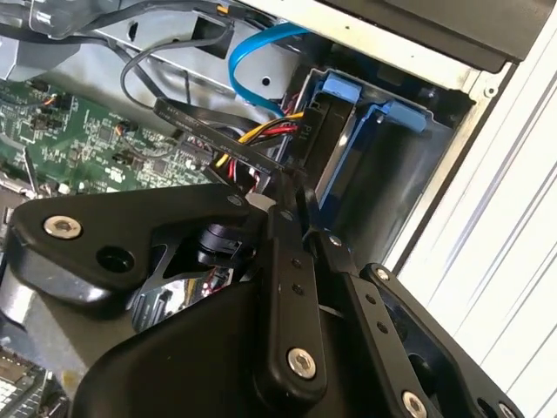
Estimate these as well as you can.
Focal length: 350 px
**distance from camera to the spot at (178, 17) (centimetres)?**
It's 20.6 cm away.

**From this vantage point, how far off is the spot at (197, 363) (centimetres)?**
That's 6.3 cm.

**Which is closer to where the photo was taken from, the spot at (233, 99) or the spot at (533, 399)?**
Pretty sure it's the spot at (233, 99).

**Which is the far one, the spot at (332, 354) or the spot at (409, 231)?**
The spot at (409, 231) is the farther one.

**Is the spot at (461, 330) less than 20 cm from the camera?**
No.

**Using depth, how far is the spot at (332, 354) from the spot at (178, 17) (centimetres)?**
Roughly 21.0 cm.

